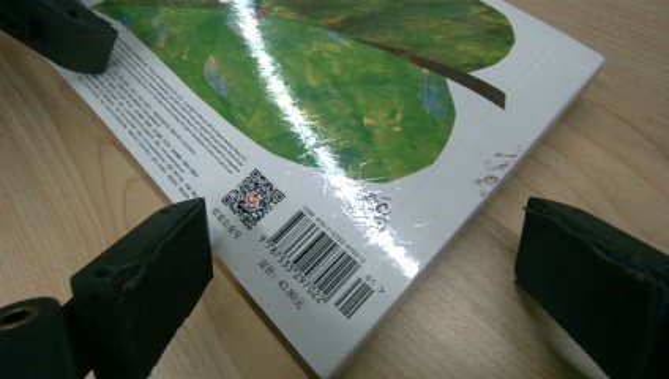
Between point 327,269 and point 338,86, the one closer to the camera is point 327,269.
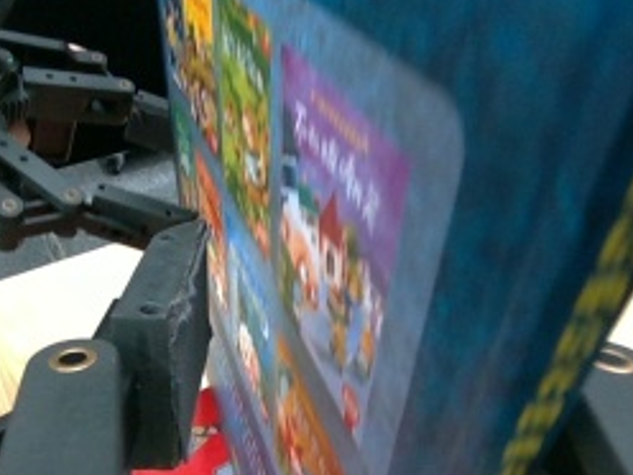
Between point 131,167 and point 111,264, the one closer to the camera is point 111,264.
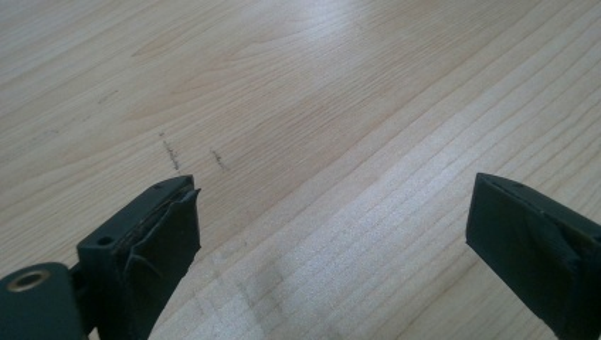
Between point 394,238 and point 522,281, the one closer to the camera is point 522,281.
